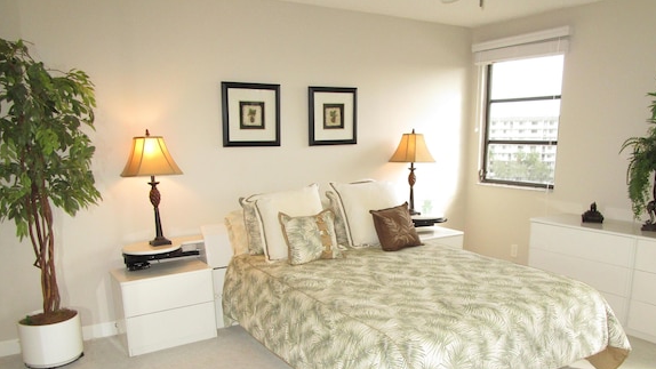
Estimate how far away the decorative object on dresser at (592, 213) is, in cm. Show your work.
Edges: (581, 217), (604, 217)
Real span ≈ 18.6 cm
Apparent span = 604 − 581 = 23 px
Focal length ≈ 520 px
Distance = focal length × real span / apparent span = 520 × 18.6 / 23 = 420.5 cm
